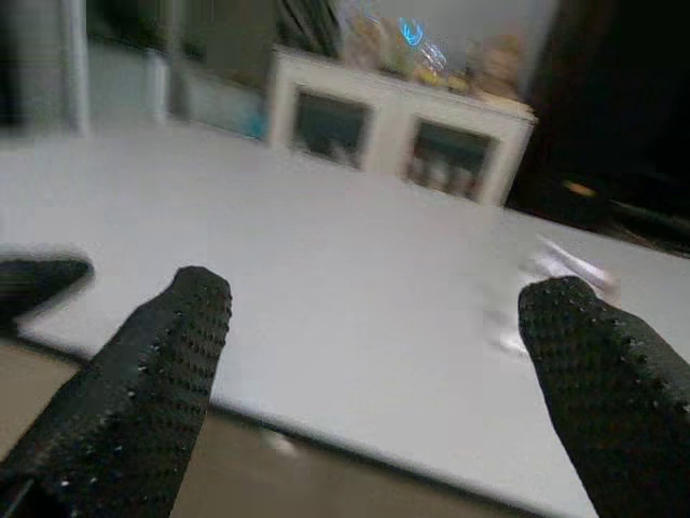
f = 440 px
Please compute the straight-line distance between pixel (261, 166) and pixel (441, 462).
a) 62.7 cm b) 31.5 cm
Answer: a)
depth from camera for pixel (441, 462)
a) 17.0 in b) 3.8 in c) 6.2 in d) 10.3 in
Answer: d)
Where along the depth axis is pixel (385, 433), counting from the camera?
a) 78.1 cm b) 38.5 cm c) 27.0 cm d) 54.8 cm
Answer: c)
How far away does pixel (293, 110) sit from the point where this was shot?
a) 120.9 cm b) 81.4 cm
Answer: a)
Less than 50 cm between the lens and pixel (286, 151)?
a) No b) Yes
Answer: a)
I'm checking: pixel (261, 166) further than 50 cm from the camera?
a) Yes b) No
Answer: a)
